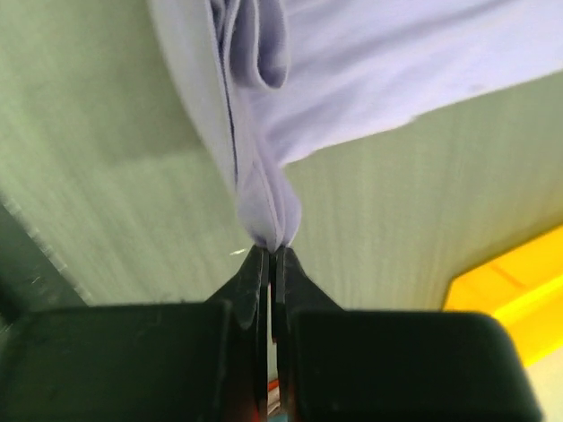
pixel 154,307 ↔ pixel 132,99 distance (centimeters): 15
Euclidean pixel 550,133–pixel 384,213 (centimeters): 18
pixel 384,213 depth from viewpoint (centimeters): 28
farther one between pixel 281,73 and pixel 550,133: pixel 550,133
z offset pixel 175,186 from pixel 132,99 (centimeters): 3
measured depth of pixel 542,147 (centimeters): 33
